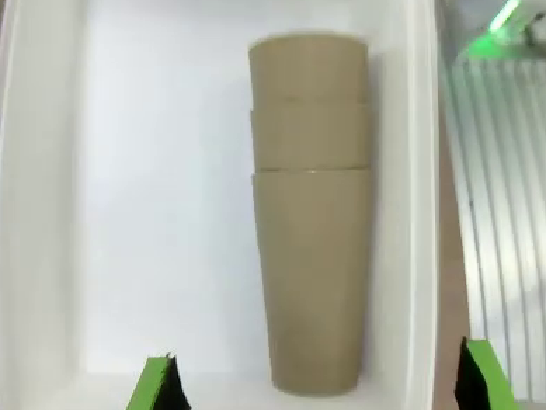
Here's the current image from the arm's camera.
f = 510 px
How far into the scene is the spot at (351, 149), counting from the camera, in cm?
32.9 centimetres
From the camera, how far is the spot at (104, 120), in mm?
390 millimetres
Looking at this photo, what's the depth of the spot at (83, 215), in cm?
38.0 centimetres
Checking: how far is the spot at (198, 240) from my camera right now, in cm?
39.3 centimetres
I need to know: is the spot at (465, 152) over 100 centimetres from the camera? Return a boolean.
false
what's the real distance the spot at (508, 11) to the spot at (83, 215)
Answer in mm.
666 millimetres
